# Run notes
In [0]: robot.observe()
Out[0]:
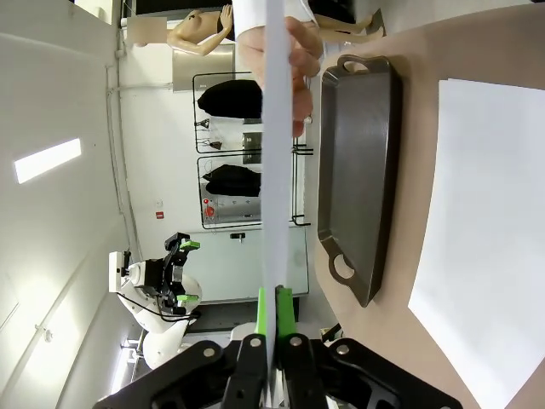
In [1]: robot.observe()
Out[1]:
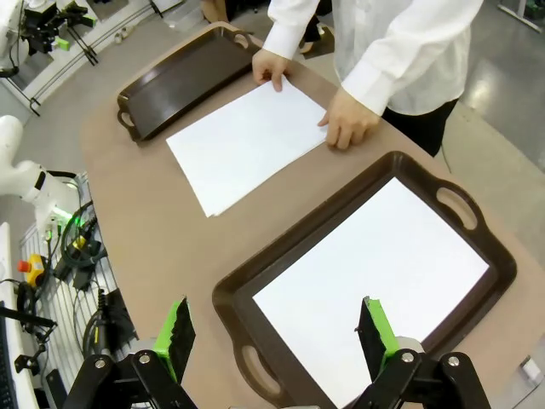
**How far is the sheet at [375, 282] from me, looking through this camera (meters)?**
0.42 metres, roughly.

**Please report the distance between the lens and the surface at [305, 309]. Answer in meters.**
Approximately 0.43 metres.

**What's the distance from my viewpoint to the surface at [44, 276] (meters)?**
0.76 metres or so.

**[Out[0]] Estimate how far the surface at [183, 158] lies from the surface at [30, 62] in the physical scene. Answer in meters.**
I'd say 2.55 metres.

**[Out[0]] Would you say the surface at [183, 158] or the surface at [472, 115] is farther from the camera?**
The surface at [183, 158], by depth.

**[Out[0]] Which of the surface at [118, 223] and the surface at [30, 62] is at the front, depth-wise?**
That's the surface at [30, 62].

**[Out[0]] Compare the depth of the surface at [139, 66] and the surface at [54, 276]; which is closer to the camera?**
It looks like the surface at [54, 276] is nearer.

